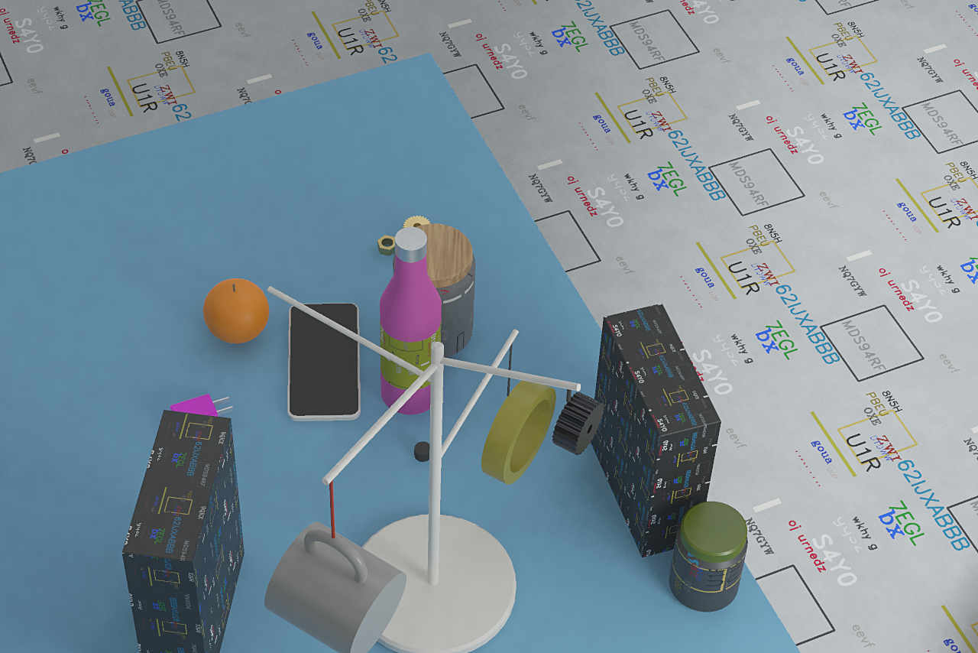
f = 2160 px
### What's the depth to the mug at 335,590, in meters? Format: JSON
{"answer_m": 1.76}

### Is it the case that the gear at 578,423 is closer to the camera than the surface at 319,333? Format: JSON
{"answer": true}

### Quick sanity check: the surface at 671,414 more than 3 metres out from the camera? Format: JSON
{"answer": false}

### What distance separates the phone at 323,365 from the camera, in meters? Format: JSON
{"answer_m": 2.21}

### Is it the surface at 722,414 or the surface at 302,390 that's closer to the camera? Format: JSON
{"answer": "surface at 302,390"}

### Of the box at 186,537 and the surface at 293,415, which has the smaller depth? Format: JSON
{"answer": "box at 186,537"}

